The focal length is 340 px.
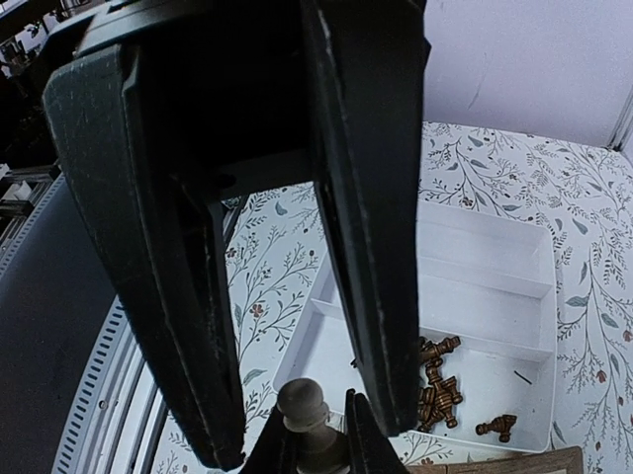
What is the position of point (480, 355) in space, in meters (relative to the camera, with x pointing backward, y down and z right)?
(-0.307, 0.126, 0.168)

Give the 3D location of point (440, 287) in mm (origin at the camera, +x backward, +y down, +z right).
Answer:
(-362, 60, 139)

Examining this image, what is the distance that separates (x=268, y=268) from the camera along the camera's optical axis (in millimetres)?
406

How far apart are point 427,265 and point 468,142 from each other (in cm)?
27.5

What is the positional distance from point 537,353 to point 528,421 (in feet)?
0.232

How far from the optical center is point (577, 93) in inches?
19.10

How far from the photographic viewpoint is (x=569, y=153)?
0.486 m

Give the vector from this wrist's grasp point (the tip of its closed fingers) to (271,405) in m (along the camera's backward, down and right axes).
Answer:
(-0.210, 0.117, -0.047)

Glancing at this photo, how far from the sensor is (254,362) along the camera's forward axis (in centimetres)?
33.3

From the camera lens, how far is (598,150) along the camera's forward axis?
48.8 centimetres

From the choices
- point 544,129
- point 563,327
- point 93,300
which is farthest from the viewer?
point 544,129

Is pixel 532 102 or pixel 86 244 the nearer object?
pixel 86 244

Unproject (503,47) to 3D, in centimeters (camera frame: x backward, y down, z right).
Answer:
(-47.1, -33.0, 32.8)

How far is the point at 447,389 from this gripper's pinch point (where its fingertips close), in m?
0.246

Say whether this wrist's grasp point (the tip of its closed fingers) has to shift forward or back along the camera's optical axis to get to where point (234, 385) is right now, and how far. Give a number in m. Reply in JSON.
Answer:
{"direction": "back", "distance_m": 0.029}

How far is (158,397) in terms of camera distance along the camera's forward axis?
313 millimetres

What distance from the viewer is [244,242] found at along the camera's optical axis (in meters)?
0.434

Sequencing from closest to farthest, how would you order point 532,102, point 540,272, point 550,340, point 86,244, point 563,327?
point 550,340 → point 563,327 → point 540,272 → point 86,244 → point 532,102

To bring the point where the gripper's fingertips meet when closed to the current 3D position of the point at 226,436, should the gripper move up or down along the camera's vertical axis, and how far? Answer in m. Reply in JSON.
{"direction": "up", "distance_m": 0.017}

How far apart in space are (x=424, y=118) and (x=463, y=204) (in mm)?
271

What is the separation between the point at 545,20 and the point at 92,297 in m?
0.841

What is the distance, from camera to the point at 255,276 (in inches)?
15.72

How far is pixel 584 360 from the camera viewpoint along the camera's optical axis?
0.918ft

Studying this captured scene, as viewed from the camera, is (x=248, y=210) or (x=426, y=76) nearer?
(x=248, y=210)

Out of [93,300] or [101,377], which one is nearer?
[101,377]

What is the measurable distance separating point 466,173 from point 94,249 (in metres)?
0.592

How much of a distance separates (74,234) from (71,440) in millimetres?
348
